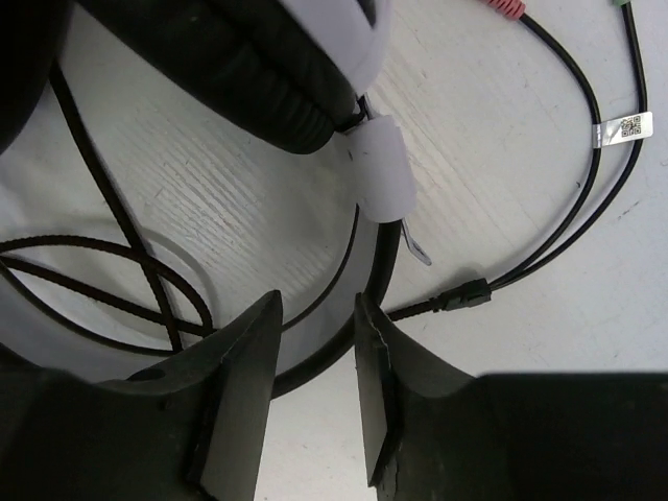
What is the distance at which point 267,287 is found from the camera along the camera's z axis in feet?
0.612

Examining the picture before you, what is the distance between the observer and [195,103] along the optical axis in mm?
156

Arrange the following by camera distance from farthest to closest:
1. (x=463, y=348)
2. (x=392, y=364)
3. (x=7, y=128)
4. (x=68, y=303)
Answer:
(x=463, y=348) → (x=68, y=303) → (x=7, y=128) → (x=392, y=364)

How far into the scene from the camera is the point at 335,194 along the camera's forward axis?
0.173 metres

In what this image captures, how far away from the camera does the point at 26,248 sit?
17.1 cm

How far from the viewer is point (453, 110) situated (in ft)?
0.537

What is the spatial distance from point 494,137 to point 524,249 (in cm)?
5.6

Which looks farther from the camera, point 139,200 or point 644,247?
point 644,247

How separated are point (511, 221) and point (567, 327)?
0.070m

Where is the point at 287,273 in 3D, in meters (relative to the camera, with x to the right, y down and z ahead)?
(-0.021, 0.008, 0.185)

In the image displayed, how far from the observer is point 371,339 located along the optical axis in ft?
0.341

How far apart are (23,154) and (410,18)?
0.516 feet

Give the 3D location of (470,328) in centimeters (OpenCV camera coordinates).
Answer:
(6.8, 3.6, 20.4)

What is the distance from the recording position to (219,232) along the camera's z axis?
17.5 cm

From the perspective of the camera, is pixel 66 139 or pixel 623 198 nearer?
pixel 66 139

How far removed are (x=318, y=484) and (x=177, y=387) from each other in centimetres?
20.8

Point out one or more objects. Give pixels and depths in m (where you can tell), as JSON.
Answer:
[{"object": "band", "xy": [318, 303]}, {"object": "tagged branch", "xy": [623, 127], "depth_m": 0.171}]

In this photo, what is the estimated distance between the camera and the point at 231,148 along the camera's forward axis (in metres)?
0.163
